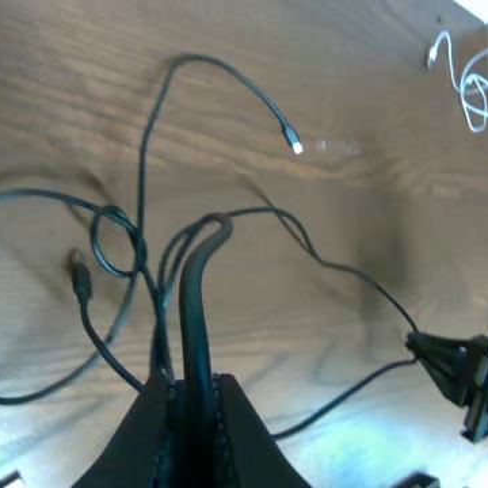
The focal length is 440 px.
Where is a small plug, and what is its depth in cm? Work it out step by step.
Location: (75, 263)
Opposite edges: (72, 250), (87, 301)
Size in pixels = √((87 - 72)² + (301 - 250)²) = 53 px
Physical size ≈ 3.9 cm
Depth = focal length × physical size / size in pixels = 440 × 3.9 / 53 = 32.4 cm
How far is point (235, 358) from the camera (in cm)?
40.4
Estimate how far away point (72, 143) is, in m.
0.325
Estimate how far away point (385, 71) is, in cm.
60.5
